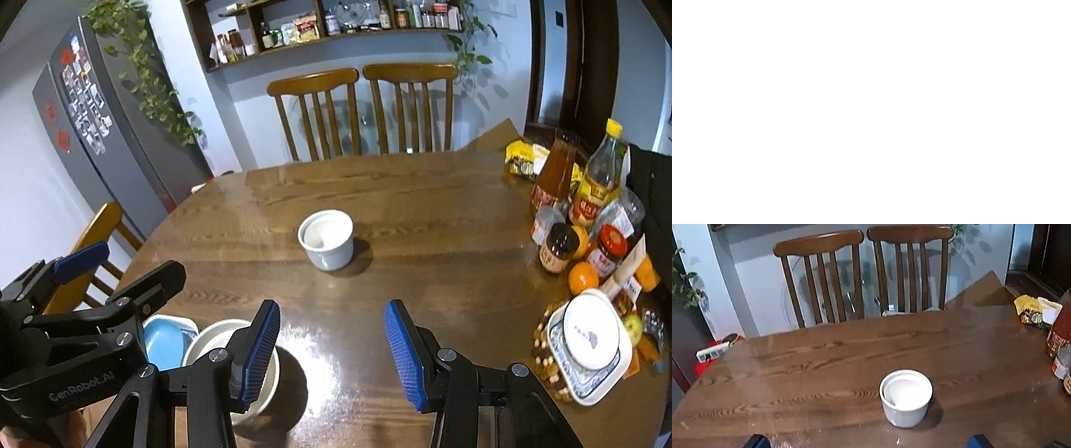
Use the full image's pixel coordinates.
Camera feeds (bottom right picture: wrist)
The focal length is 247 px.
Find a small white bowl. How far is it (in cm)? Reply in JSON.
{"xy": [905, 396], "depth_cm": 40.7}
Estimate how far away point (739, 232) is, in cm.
104.8
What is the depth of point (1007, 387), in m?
0.439
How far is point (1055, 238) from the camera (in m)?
2.087
